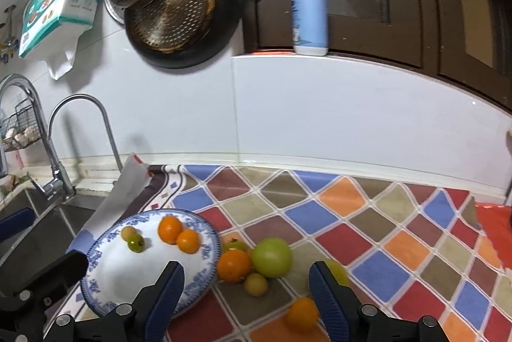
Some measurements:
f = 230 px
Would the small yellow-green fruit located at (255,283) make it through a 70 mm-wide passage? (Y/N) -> Y
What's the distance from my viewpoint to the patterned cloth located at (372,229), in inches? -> Approximately 13.0 in.
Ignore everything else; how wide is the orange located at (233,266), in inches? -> Somewhere near 1.6 in.
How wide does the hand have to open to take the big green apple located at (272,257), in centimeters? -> That'd be about 4.8 cm.
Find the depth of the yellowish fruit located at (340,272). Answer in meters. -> 0.225 m or so.
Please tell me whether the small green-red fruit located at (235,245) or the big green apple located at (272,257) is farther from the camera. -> I'd go with the small green-red fruit.
